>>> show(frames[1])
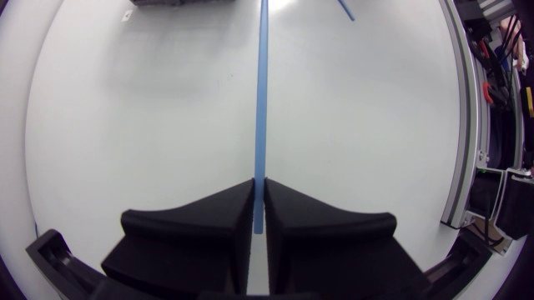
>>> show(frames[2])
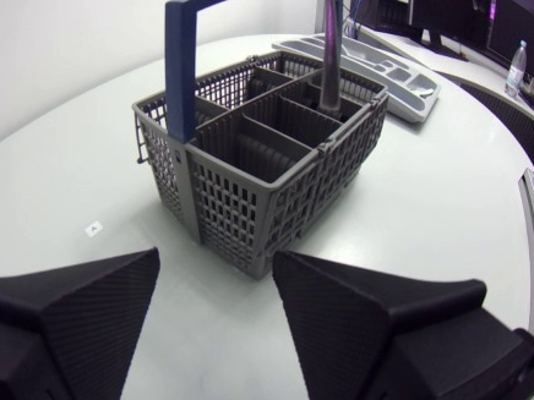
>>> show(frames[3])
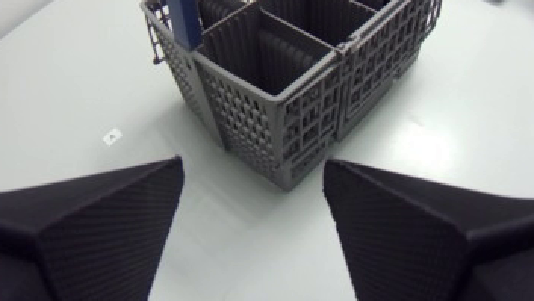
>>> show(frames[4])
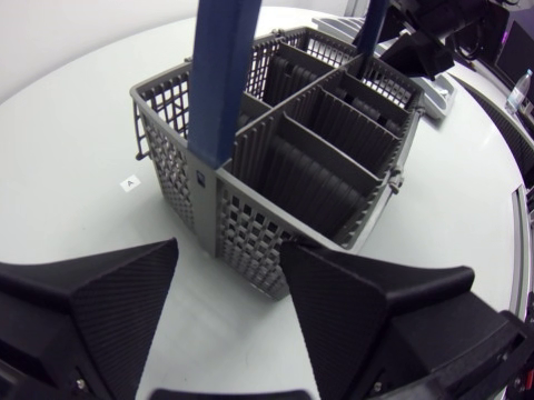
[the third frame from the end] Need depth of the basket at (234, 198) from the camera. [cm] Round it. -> 17
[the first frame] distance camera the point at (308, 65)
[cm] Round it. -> 17
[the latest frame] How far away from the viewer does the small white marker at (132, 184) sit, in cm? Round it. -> 22
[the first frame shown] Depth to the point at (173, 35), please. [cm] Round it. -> 17
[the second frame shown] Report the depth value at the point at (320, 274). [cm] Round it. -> 8
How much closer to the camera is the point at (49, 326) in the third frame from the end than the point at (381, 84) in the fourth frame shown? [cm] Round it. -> 18
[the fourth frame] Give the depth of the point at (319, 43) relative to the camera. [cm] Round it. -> 23
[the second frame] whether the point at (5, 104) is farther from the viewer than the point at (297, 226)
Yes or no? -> yes
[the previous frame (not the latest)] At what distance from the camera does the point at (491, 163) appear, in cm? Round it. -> 26
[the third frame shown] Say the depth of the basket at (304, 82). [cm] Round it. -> 18
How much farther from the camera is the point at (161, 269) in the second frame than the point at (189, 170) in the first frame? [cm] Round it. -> 6
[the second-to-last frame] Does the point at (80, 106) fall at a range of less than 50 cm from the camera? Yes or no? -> yes
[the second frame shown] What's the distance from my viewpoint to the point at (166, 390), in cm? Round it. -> 16
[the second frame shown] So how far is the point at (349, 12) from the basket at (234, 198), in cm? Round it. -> 154
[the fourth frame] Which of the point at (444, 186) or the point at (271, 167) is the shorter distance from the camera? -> point at (271, 167)
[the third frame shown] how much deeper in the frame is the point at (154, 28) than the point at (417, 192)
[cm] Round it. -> 16
